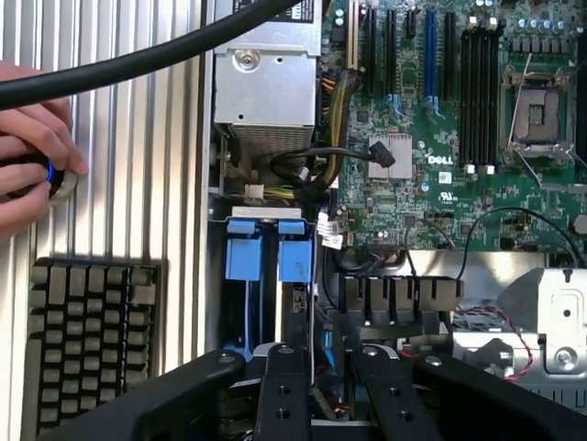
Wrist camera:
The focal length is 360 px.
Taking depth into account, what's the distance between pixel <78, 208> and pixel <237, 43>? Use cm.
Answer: 27.8 cm
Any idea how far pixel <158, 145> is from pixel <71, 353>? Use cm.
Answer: 22.9 cm
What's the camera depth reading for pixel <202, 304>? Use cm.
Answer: 22.1 cm
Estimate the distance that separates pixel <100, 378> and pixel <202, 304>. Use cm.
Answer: 21.9 cm
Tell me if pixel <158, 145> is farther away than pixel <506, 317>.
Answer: yes
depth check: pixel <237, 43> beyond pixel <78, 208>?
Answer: no
